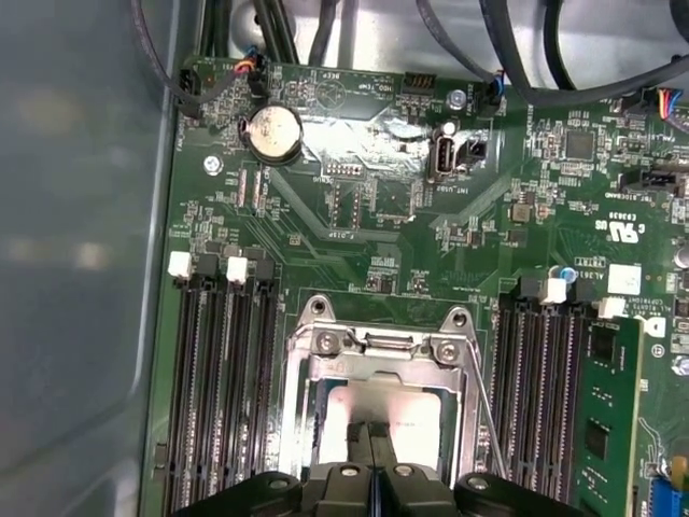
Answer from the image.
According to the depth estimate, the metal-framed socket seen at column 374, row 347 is 6.4 inches from the camera.
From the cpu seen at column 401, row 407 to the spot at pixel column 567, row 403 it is 2.6 inches.
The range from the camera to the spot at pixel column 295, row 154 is 6.7 inches.
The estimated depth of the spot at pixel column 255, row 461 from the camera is 6.5 inches.
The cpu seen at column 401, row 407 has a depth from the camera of 6.3 inches.
